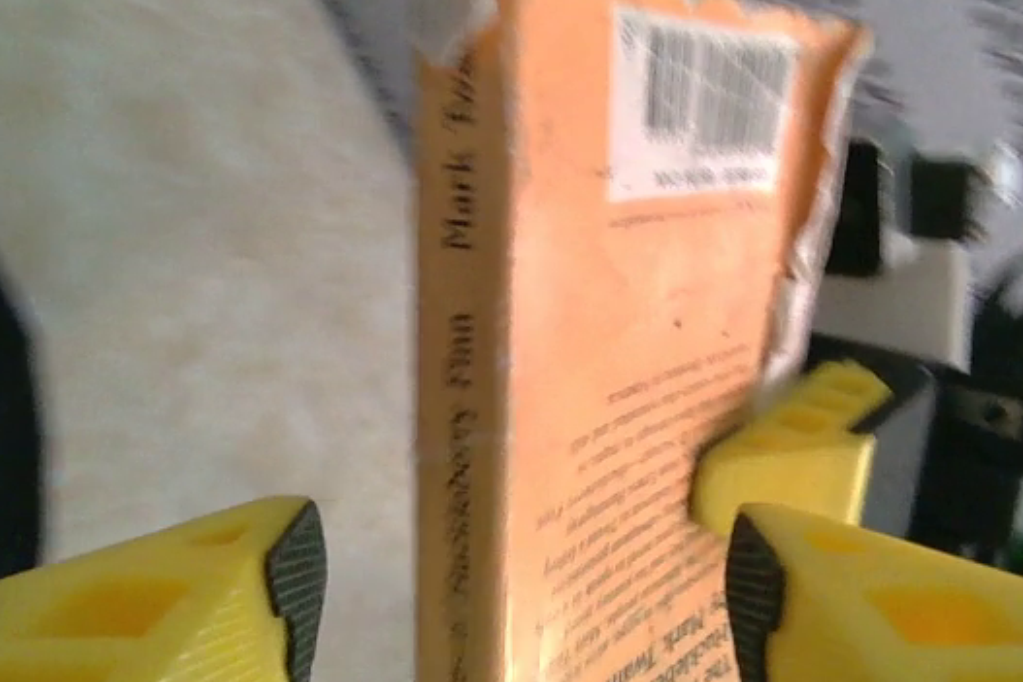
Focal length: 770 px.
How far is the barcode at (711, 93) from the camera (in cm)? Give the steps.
Physical size ≈ 2.2 cm
Edges: (703, 156), (720, 35)
Size in pixels = √((720 − 703)² + (156 − 35)²) = 122 px
Distance from the camera = focal length × physical size / size in pixels = 770 × 2.2 / 122 = 13.9 cm
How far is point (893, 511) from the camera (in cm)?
18.6
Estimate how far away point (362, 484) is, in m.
0.48
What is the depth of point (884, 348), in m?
0.20
